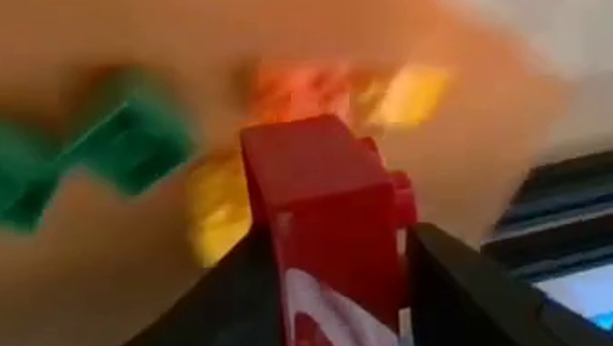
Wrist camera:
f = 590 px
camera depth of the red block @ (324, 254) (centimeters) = 9
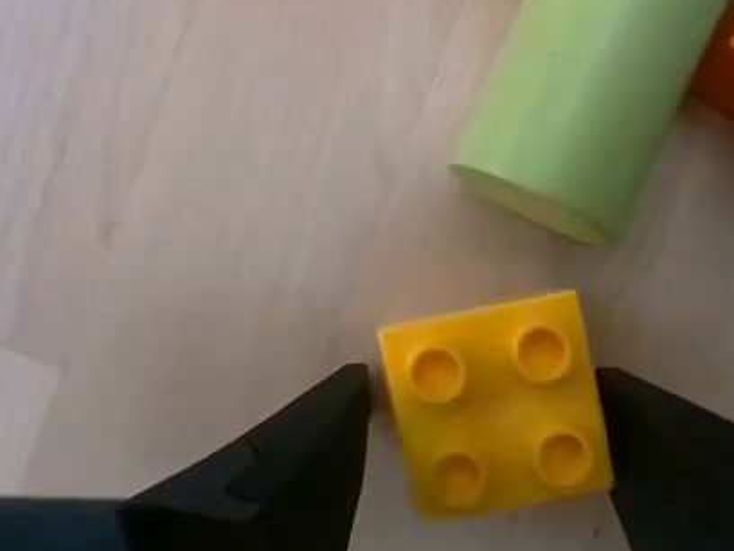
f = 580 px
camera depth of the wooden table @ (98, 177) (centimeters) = 11
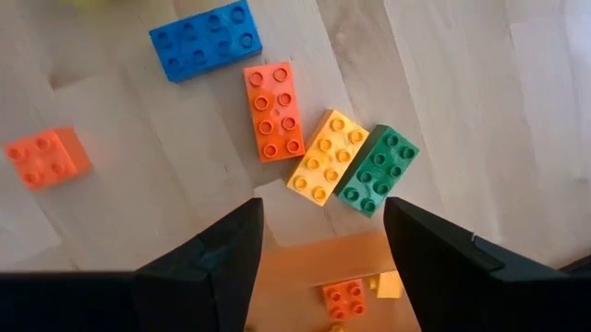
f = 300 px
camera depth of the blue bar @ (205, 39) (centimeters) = 19
